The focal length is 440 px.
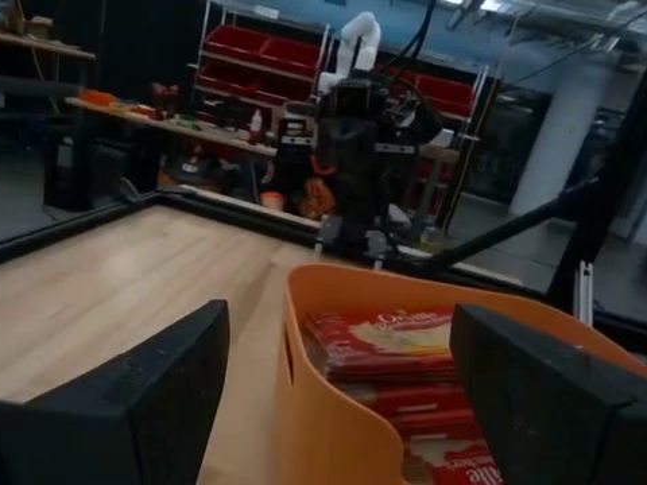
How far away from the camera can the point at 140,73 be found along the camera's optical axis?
3904 millimetres

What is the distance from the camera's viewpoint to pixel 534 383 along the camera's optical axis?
75mm

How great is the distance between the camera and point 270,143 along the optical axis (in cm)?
306.4

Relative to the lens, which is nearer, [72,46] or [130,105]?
[130,105]

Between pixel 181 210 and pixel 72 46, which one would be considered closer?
pixel 181 210

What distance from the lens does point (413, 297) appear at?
38.7 centimetres

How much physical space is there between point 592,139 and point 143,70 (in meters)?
4.67

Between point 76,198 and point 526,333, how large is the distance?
3.46 m

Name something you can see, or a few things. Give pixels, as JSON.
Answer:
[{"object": "table", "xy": [229, 324]}]

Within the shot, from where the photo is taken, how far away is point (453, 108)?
148.97 inches

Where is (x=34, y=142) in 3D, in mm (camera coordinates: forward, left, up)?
(3807, 2608, 906)

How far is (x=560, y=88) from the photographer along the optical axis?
4.72 metres

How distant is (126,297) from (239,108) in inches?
121.74

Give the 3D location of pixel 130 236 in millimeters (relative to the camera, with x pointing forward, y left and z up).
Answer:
(629, 285, 9)

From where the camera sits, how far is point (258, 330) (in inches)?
18.79

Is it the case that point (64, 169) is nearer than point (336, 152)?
No

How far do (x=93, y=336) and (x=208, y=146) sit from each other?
2951 mm

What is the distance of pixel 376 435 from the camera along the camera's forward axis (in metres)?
0.20
